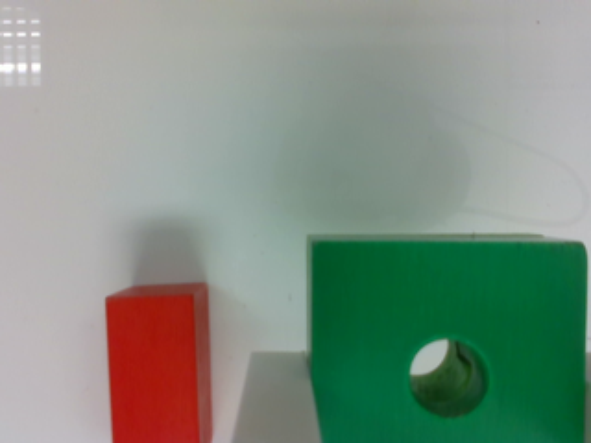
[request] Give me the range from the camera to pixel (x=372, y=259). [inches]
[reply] 4.4 in.
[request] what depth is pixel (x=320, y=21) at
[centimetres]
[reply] 20.8 cm.
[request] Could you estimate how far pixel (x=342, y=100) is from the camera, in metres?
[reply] 0.209 m.
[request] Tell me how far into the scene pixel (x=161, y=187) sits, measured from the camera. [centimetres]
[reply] 20.9 cm.
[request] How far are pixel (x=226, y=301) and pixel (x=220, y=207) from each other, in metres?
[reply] 0.035 m.
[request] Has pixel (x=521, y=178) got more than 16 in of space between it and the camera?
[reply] No.
